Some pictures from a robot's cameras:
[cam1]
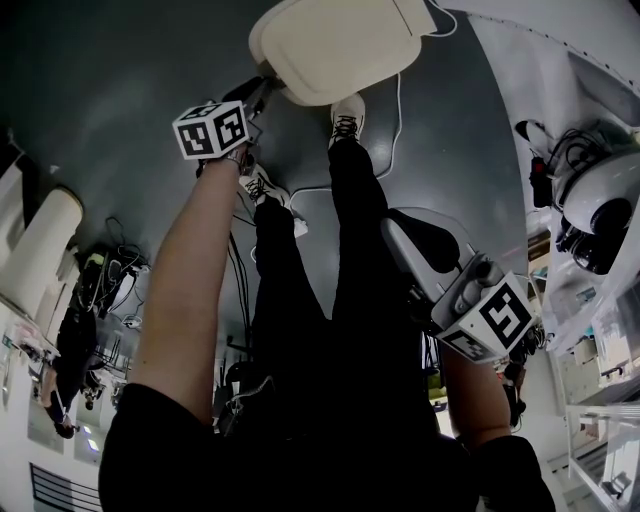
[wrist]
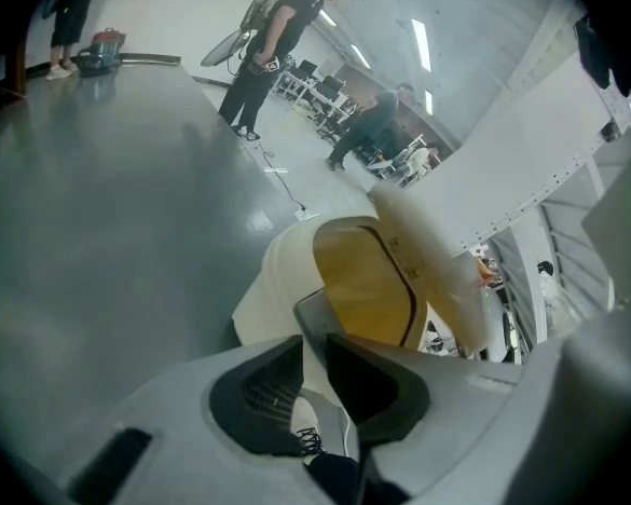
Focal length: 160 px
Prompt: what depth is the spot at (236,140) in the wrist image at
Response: I'd say 85.5cm.

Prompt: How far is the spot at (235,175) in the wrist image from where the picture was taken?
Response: The depth is 69.2cm.

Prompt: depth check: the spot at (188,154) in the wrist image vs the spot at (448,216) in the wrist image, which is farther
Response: The spot at (188,154) in the wrist image is further away.

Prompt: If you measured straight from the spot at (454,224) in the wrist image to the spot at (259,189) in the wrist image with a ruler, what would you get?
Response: Around 79.3cm.

